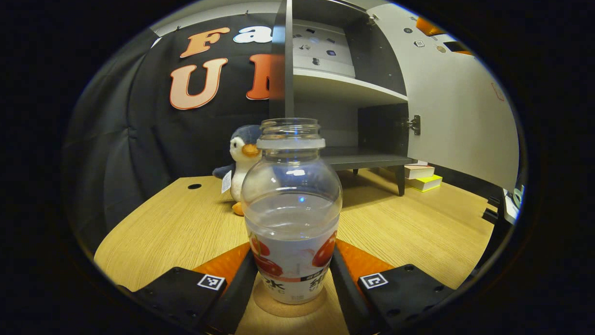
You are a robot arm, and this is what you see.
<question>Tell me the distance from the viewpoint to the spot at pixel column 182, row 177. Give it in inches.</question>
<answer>26.0 inches</answer>
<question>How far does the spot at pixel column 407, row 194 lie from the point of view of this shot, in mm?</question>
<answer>417 millimeters</answer>
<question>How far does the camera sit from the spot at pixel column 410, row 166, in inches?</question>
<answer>19.1 inches</answer>
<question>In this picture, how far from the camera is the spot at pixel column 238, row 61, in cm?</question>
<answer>55.4 centimeters</answer>
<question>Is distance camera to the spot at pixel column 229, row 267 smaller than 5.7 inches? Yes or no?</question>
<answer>yes</answer>
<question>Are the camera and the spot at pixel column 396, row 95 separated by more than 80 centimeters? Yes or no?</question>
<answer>no</answer>
